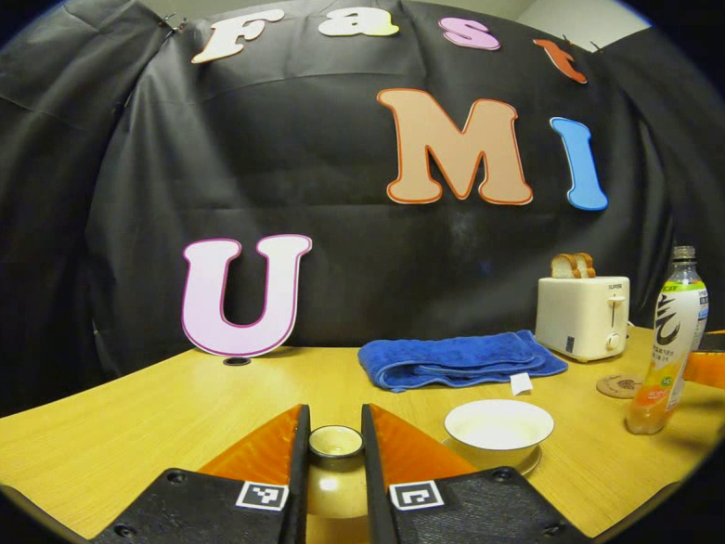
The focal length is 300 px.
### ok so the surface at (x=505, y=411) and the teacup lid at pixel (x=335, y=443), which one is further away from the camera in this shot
The surface at (x=505, y=411).

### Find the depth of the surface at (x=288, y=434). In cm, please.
10.4 cm.

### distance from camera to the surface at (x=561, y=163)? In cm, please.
61.5 cm.

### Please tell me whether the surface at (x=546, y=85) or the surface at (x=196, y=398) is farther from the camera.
The surface at (x=546, y=85).

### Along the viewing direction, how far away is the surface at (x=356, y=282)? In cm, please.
64.6 cm.

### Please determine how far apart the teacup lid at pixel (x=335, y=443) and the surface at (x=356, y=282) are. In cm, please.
54.2 cm.

